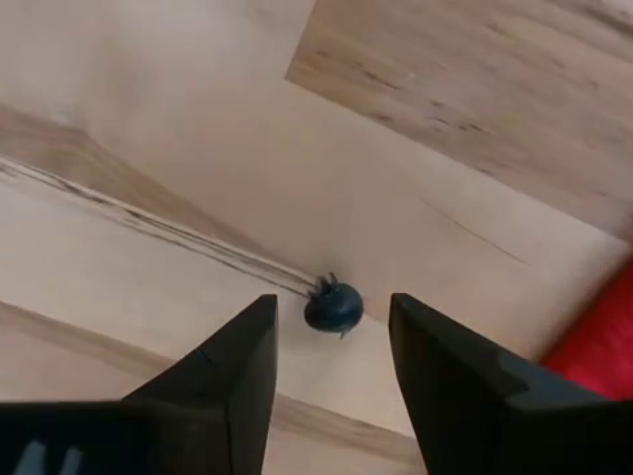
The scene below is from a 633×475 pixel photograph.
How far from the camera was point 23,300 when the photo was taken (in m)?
0.120

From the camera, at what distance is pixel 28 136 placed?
10.1 centimetres

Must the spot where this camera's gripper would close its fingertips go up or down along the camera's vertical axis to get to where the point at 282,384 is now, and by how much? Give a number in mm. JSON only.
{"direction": "down", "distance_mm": 29}

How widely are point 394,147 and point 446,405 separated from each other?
60 mm

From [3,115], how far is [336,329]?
10.0 cm

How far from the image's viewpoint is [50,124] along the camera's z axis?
100mm

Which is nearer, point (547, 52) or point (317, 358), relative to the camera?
point (547, 52)

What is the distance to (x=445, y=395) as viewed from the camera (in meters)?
0.075

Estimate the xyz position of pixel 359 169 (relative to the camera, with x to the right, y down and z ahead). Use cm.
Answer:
(1.1, -1.7, 10.8)

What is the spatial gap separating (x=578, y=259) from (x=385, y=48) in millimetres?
80

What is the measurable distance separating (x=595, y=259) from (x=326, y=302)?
0.251 feet

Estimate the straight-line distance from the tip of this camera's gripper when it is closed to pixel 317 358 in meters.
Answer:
0.031

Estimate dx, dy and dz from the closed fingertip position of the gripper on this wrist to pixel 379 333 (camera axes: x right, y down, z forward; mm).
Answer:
(13, 10, 21)

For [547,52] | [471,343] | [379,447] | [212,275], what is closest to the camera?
[471,343]

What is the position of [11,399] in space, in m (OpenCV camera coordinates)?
(-0.101, 0.053, 0.136)

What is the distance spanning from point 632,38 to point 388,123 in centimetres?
5.6

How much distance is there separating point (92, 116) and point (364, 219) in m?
0.072

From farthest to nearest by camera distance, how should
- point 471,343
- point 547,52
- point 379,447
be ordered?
point 379,447
point 547,52
point 471,343

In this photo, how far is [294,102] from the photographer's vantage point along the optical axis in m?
0.101

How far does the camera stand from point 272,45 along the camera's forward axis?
95mm

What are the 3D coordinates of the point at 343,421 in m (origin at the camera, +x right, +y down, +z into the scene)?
(0.009, 0.063, 0.145)

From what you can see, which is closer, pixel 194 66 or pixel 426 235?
pixel 194 66

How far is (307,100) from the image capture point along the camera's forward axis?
10.1cm

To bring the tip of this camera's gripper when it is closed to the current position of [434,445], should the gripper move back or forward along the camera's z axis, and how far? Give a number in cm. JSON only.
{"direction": "back", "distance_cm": 2.9}

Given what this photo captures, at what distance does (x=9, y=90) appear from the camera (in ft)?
0.316

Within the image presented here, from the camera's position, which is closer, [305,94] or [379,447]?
[305,94]

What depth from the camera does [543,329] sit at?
13.2 centimetres
